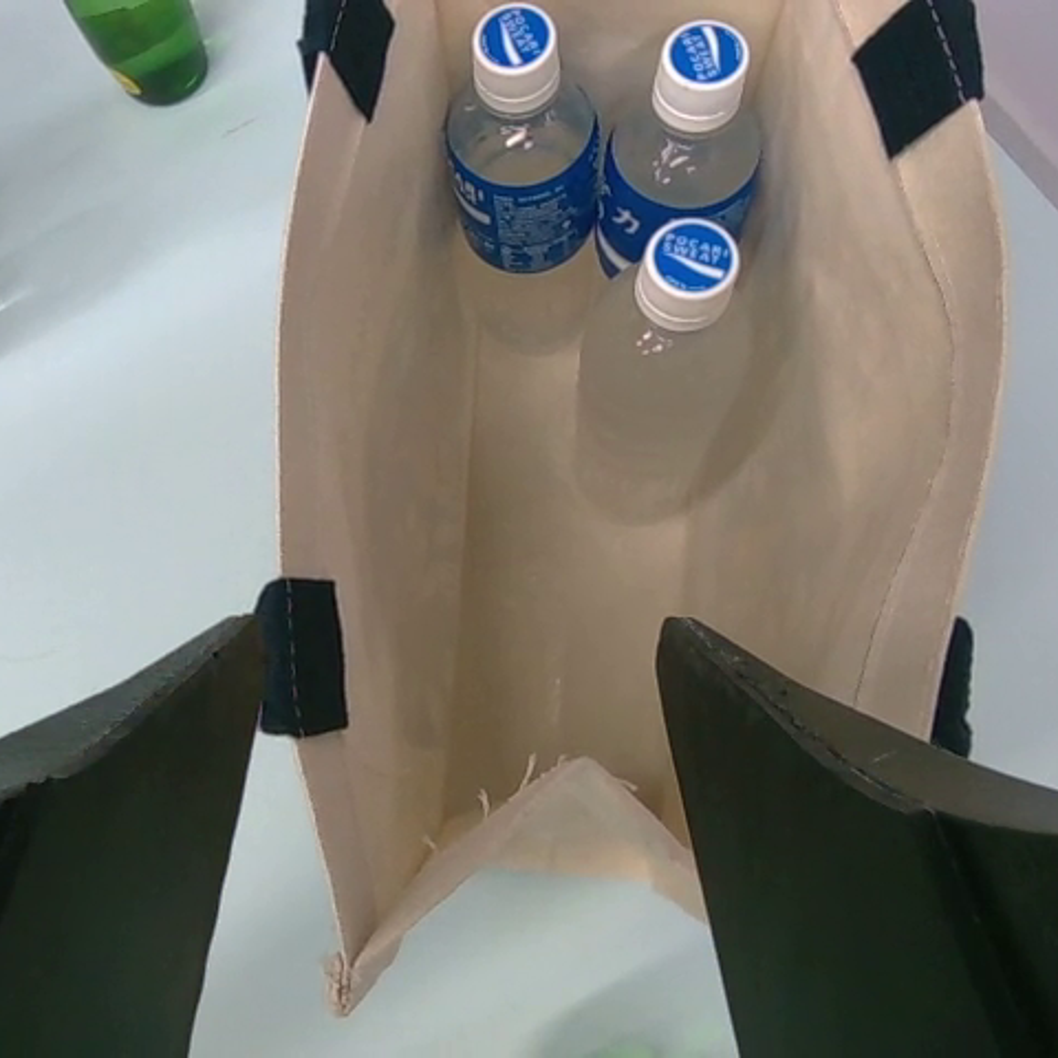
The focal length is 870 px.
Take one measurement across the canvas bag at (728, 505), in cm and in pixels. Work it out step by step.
Actual size: about 16.6 cm
Edge pixels: (281, 505), (979, 505)
Size in pixels = 979 - 281 = 698 px
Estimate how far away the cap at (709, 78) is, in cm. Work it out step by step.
Actual size: about 2.9 cm
Edge pixels: (660, 68), (744, 86)
Size in pixels = sqrt((744 - 660)^2 + (86 - 68)^2) = 86 px
Distance from the camera = focal length * actual size / size in pixels = 870 * 2.9 / 86 = 29.3 cm
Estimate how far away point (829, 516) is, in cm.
30.0
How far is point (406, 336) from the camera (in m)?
0.339
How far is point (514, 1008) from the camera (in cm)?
40.3
